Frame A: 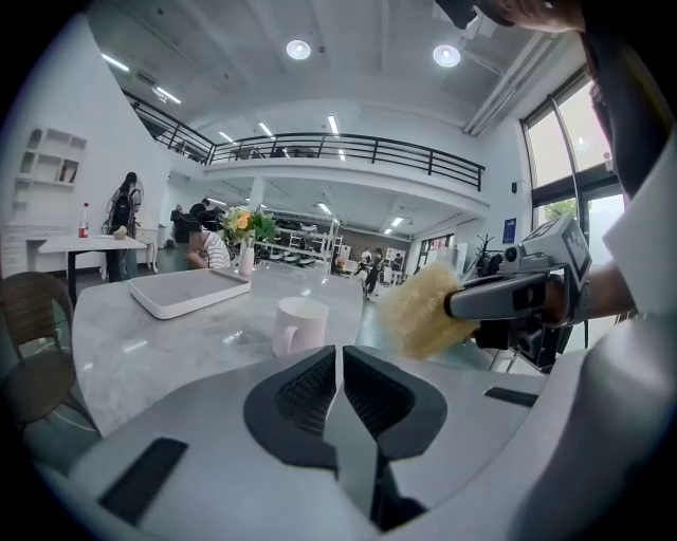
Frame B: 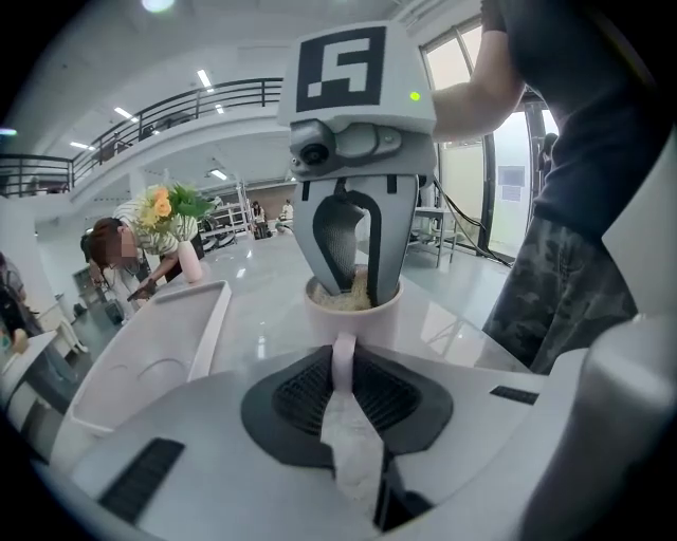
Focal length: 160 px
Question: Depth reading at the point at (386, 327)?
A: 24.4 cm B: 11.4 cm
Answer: B

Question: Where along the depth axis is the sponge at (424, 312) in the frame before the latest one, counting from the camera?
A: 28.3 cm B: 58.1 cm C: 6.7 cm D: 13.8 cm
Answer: D

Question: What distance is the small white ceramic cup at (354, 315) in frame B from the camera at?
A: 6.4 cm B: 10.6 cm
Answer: B

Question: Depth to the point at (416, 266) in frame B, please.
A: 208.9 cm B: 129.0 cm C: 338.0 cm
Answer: A

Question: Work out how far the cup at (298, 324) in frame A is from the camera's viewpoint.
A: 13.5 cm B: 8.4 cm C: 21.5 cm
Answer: C

